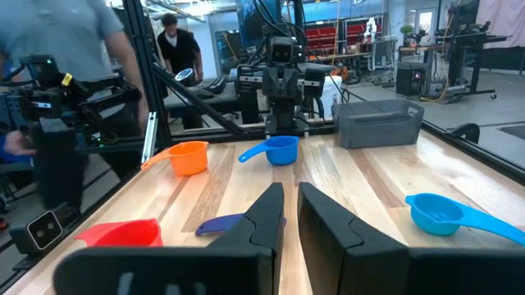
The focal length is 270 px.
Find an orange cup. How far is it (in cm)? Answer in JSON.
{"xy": [186, 155], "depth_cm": 56.7}
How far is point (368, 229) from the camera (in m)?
0.07
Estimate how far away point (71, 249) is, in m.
0.37
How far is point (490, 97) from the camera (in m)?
3.99
